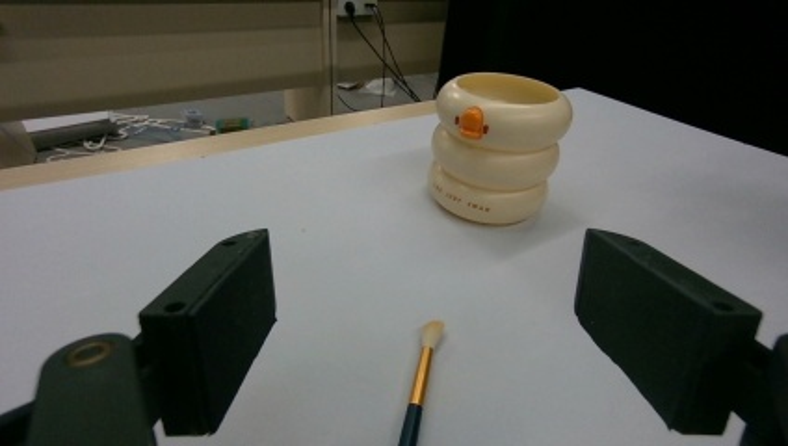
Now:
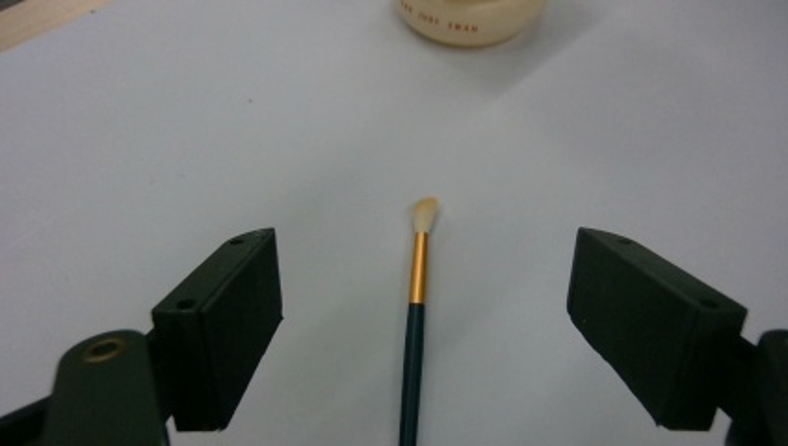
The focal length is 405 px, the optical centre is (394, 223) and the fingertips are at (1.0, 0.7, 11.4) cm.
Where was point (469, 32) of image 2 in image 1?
[483, 211]
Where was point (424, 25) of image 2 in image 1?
[449, 202]
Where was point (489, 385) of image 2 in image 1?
out of view
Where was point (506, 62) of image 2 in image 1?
[513, 238]
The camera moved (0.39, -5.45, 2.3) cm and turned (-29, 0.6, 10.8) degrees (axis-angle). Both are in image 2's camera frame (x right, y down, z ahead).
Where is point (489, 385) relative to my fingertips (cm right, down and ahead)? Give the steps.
Same point in image 1: out of view, so can't triangulate
Estimated depth ≈ 16.8 cm
Right of the camera = (x - centre x) × depth / focal length = (489 - 394) × 16.8 / 405 = 3.9 cm
Down from the camera = (y - centre y) × depth / focal length = (385 - 223) × 16.8 / 405 = 6.7 cm
From the fingertips = (right, down, depth) - fingertips = (3.9, 6.7, 16.8) - (1.0, 0.7, 11.4) = (2.9, 6.0, 5.4) cm
Between the fingers? no
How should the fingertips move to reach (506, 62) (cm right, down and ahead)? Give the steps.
Same point in image 1: (513, 238)
Lens distortion: small
Without the rotation = (513, 238) rotated by (29, -0.6, -10.8) degrees = (504, -8)
Disparity in y = -8 - 62 = -70 px
Pixels from centre = -8 - 223 = -231 px
Depth = (focal length × move down - pixels from centre × move ahead) / disparity = (405 × (-5.45) - (-231) × 2.3) / (-70) = (-2207.25 - (-531.3)) / (-70) = -1675.95 / (-70) = 23.9 cm
Right of the camera = (x - centre x) × depth / focal length = (506 - 394) × 23.9 / 405 = 6.6 cm
Down from the camera = (y - centre y) × depth / focal length = (62 - 223) × 23.9 / 405 = -9.5 cm
From the fingertips = (right, down, depth) - fingertips = (6.6, -9.5, 23.9) - (1.0, 0.7, 11.4) = (5.6, -10.2, 12.5) cm
Between the fingers? no
